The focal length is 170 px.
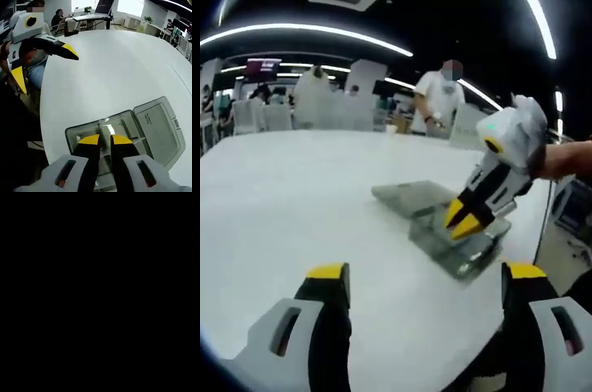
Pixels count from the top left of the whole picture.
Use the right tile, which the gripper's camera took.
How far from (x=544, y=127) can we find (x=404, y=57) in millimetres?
5301

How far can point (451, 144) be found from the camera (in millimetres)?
1220

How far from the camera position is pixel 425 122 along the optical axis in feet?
5.097

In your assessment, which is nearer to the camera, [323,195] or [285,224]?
[285,224]

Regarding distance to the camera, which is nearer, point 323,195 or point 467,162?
point 323,195

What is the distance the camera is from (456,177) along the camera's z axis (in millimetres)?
607

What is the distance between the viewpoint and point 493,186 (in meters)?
0.211

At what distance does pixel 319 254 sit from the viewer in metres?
0.215

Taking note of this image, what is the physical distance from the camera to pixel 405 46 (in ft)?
10.376

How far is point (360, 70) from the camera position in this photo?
3980 millimetres

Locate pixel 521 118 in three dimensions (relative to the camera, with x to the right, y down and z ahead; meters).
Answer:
(0.129, -0.082, 0.134)

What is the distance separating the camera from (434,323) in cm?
15.2

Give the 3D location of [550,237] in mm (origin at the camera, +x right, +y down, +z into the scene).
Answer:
(2168, 632, 1693)

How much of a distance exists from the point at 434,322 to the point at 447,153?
0.991m

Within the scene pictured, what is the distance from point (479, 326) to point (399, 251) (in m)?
0.155

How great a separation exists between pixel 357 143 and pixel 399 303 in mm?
755

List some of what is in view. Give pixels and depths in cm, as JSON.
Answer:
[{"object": "lid", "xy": [407, 194], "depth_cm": 37.7}, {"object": "fixture", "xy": [459, 246], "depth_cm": 21.0}]

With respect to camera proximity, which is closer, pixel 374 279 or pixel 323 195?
pixel 374 279
